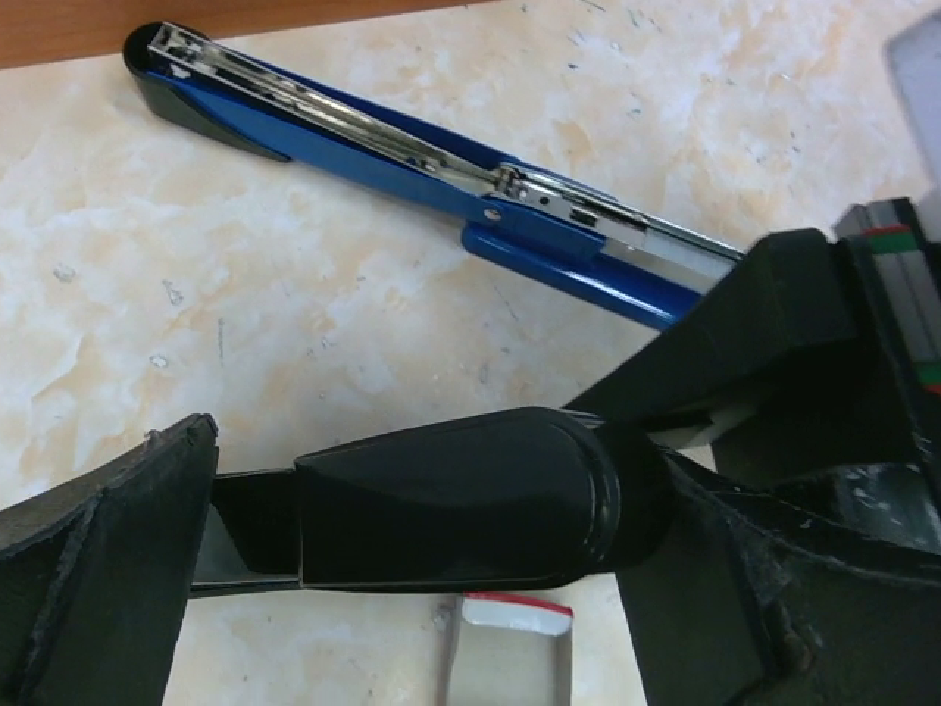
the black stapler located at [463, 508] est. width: 28mm
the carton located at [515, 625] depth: 207mm
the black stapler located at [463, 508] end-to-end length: 93mm
